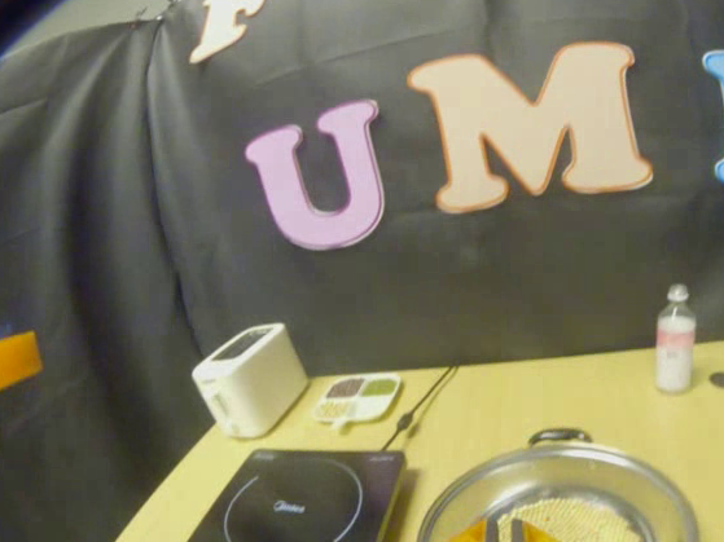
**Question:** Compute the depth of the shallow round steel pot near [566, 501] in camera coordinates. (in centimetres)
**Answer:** 36.4 cm

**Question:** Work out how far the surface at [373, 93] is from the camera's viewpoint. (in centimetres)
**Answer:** 70.1 cm

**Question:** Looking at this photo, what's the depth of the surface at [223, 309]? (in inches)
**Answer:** 35.7 in

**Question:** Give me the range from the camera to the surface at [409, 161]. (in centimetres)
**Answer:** 71.4 cm

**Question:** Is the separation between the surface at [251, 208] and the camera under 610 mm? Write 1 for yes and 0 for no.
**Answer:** 0

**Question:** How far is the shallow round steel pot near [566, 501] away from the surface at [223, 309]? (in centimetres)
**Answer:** 79.2 cm

